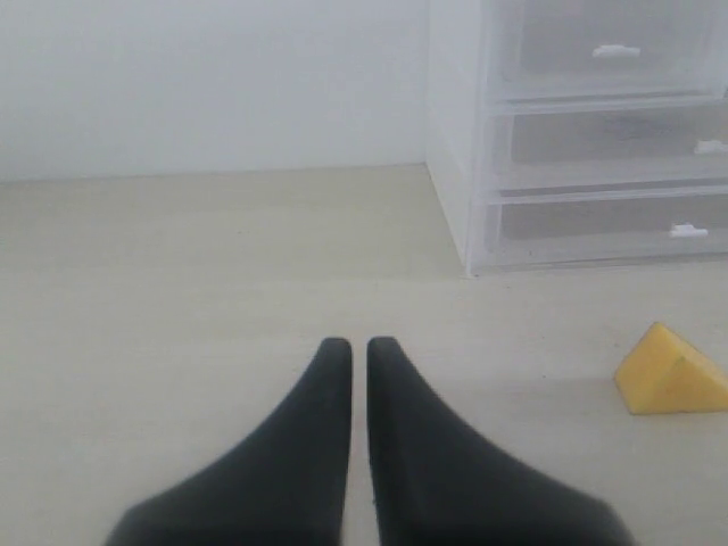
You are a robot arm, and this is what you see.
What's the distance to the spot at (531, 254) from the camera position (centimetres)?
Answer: I'd estimate 47.6 centimetres.
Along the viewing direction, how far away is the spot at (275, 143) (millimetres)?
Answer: Approximately 668 millimetres.
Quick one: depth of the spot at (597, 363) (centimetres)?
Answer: The depth is 38.6 centimetres.
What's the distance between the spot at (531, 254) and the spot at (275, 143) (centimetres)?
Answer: My estimate is 33.8 centimetres.
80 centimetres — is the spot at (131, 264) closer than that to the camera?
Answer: Yes.
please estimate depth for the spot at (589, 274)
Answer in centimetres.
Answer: The camera is 47.7 centimetres from the spot at (589, 274).
